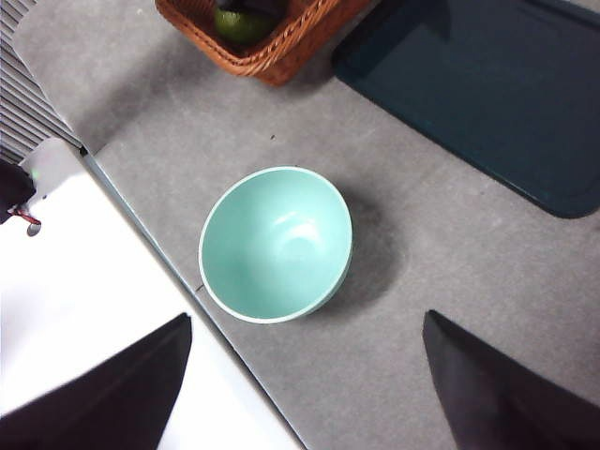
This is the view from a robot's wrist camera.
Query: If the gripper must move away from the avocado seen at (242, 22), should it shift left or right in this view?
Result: right
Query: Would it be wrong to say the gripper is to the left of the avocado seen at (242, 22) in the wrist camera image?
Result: yes
